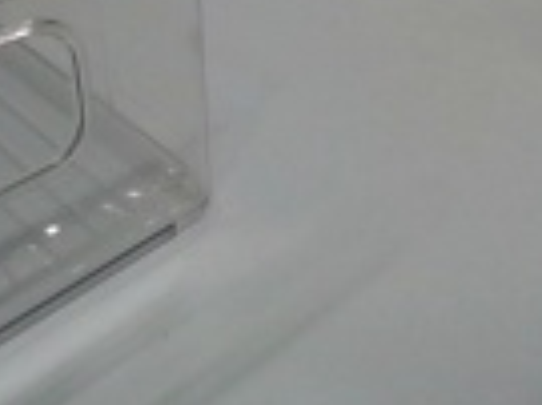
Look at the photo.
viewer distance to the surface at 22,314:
18.5cm
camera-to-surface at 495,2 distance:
28.2cm
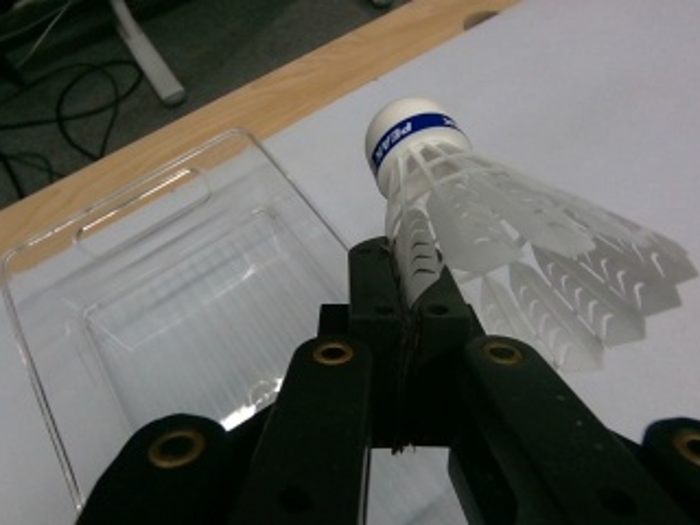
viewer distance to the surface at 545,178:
34.5cm
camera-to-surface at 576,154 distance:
35.4cm
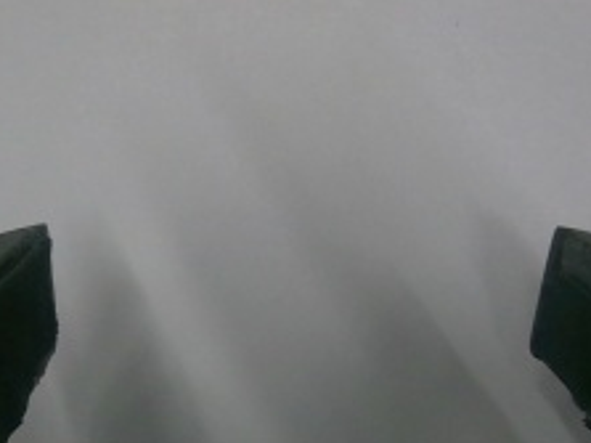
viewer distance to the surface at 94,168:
13.4cm
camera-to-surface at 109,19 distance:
15.5cm
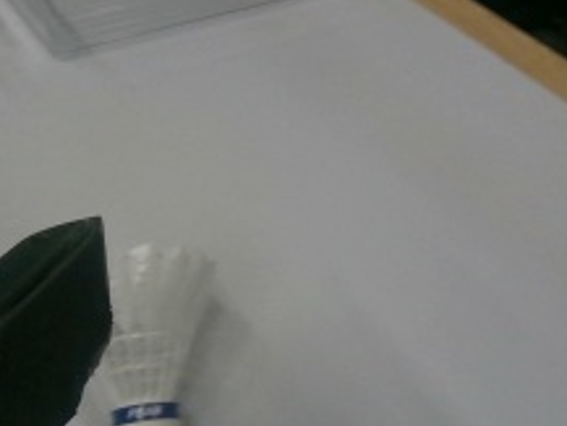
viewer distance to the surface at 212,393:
24.2cm
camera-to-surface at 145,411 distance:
20.7cm
